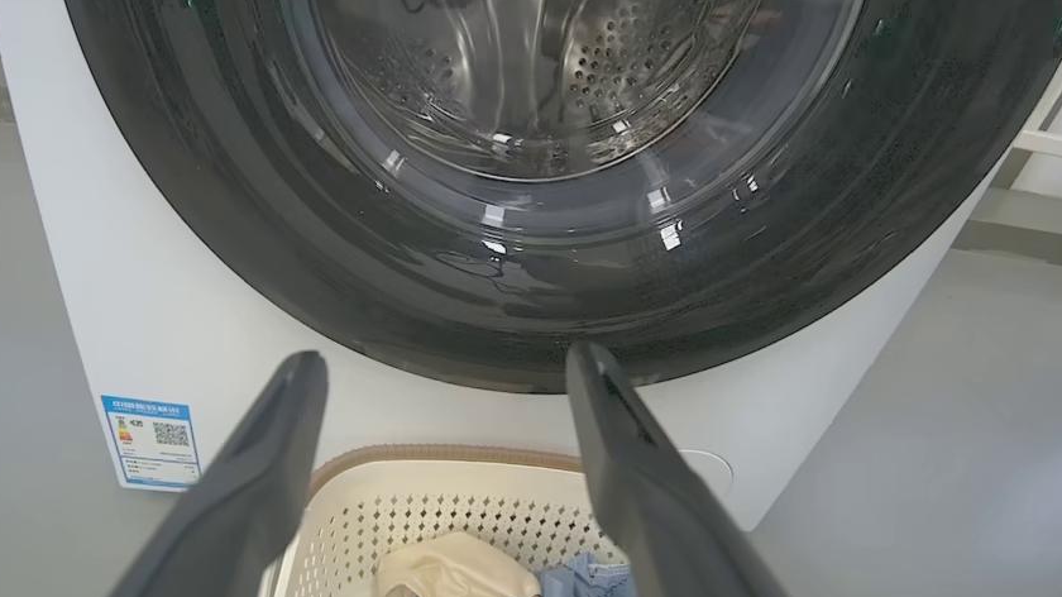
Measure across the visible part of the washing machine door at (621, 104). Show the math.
Real span: about 42.9 cm
Edges: (106, 104), (1034, 104)
Span in the image = 1034 - 106 = 928 px
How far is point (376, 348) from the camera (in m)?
0.379
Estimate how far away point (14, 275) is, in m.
0.679
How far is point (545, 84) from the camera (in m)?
0.358
